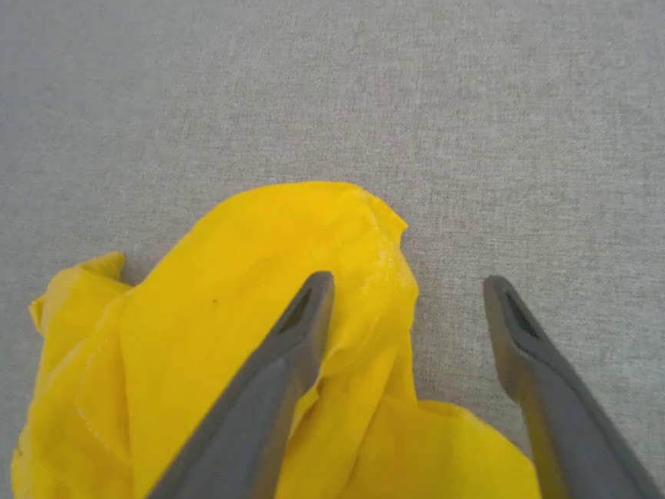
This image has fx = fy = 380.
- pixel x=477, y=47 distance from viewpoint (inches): 6.3
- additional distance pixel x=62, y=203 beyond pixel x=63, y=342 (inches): 2.6
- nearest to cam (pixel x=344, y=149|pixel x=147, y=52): pixel x=344, y=149
